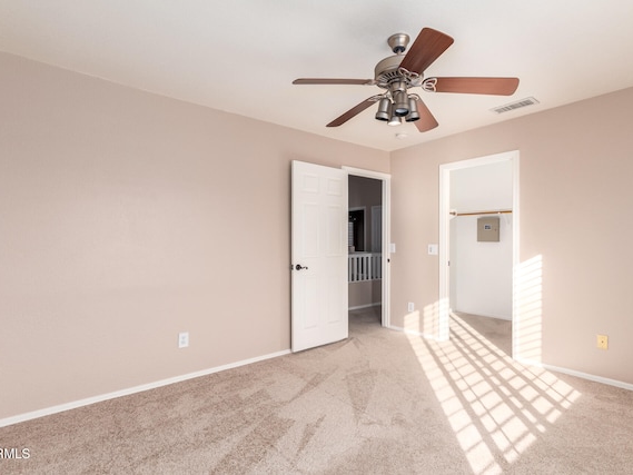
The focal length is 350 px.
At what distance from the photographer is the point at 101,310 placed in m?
2.62

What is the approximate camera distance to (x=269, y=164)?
364 centimetres

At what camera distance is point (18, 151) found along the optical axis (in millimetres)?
2310

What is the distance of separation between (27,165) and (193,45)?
1.40 metres

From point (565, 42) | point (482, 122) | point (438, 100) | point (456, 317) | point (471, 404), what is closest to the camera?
point (565, 42)

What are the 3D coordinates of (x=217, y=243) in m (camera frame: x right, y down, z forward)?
(-0.93, 0.05, 3.26)

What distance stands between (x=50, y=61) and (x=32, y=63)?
4.4 inches

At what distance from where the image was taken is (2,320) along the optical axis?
2253 millimetres

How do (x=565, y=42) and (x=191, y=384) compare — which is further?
(x=191, y=384)

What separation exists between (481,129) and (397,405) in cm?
299

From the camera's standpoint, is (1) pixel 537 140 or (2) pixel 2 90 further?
(1) pixel 537 140

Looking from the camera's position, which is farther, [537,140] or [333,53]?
[537,140]

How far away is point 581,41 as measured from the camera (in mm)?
2227

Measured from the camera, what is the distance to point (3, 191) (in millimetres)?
2255

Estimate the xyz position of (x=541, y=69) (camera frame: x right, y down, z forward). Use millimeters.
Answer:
(1631, -1222, 2596)

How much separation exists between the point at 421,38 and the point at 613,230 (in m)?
2.64

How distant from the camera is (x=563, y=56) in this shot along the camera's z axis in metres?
2.41

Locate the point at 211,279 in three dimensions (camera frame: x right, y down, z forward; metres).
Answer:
(-0.97, 0.39, 3.22)

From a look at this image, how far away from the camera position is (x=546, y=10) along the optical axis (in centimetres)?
193

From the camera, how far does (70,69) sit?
250 cm

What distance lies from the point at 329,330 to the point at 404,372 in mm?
1071

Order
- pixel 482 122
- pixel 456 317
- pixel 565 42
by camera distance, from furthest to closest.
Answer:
pixel 456 317
pixel 482 122
pixel 565 42

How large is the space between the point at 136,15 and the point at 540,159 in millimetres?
3532
